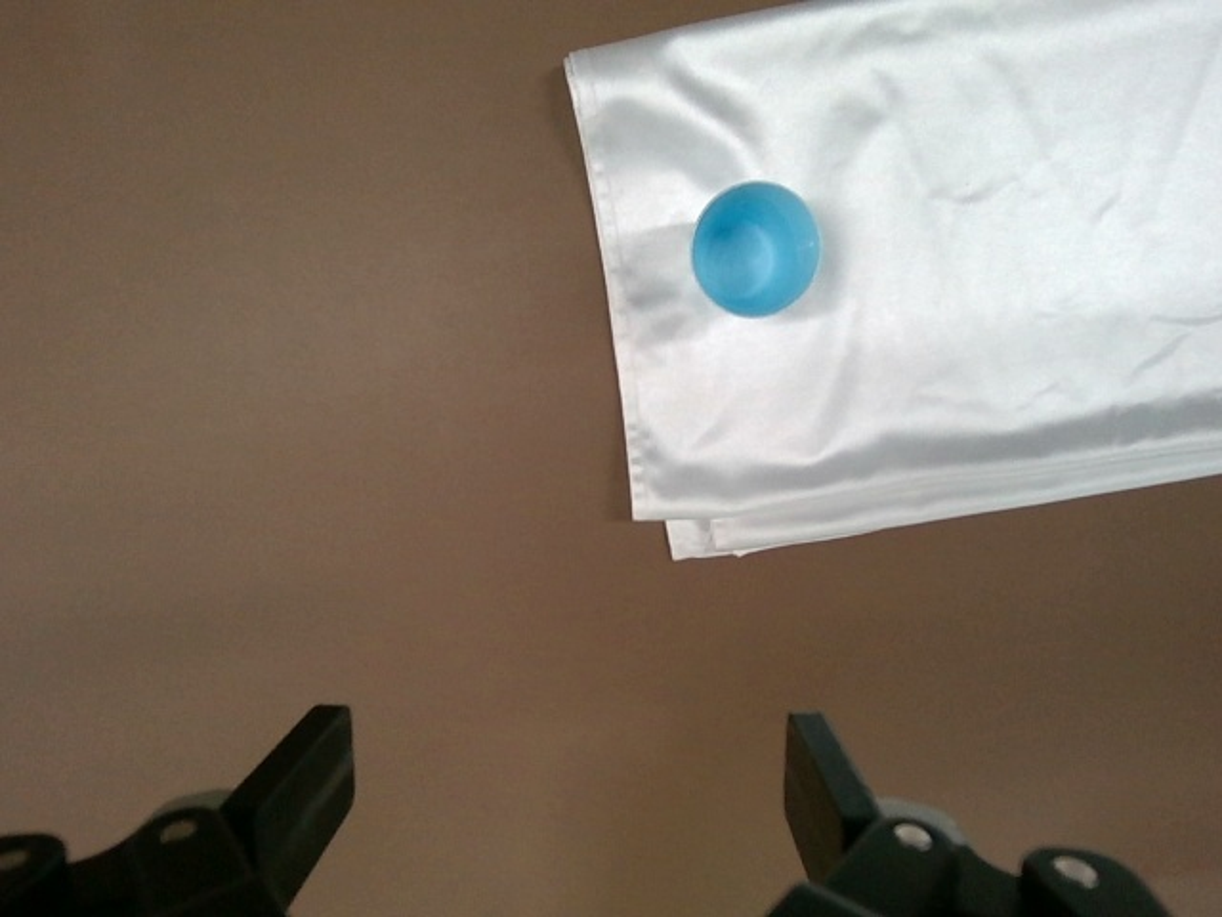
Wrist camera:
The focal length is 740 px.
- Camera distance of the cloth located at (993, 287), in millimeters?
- approx. 503 mm
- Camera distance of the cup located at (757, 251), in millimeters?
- approx. 417 mm
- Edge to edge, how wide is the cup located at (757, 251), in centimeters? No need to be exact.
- approx. 7 cm
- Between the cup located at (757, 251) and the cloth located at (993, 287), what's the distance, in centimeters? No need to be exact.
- approx. 20 cm
